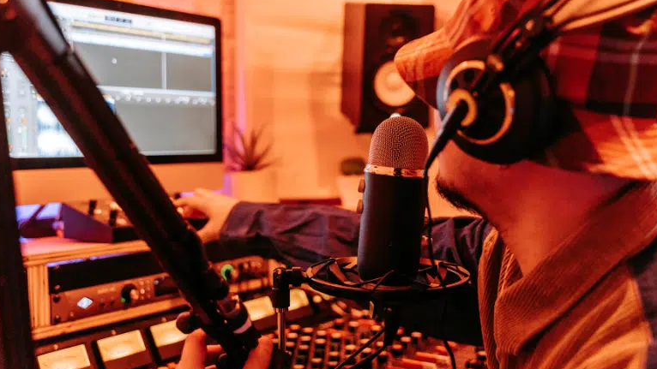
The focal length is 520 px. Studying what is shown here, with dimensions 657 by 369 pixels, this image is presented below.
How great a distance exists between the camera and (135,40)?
1156 mm

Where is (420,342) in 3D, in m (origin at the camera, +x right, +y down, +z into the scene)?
(0.17, 0.29, 0.96)

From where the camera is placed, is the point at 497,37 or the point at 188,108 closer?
the point at 497,37

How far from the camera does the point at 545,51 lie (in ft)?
1.64

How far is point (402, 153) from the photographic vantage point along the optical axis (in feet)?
1.97

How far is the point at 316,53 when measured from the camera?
1.94 m

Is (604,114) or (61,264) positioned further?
(61,264)

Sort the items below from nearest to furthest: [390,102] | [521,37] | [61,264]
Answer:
[521,37] < [61,264] < [390,102]

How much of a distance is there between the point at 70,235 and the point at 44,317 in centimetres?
24

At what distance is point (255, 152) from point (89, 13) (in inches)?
30.2

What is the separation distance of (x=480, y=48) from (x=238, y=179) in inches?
42.5

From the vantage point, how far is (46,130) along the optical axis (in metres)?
1.02

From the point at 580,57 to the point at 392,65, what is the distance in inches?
50.9

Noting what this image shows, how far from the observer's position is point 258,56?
1.80 metres

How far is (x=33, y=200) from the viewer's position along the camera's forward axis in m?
1.00

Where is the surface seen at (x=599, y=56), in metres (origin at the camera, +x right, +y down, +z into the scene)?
(0.26, -0.12, 0.49)

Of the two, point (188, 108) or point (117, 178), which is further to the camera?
point (188, 108)

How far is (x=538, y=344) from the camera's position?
23.7 inches

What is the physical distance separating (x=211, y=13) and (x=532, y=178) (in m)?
1.41

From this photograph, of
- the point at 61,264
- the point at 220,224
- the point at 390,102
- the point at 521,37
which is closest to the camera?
the point at 521,37

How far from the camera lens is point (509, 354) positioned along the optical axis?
2.18ft

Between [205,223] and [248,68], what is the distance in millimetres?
812

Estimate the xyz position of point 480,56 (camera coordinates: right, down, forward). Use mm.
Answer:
(149, -125, 506)
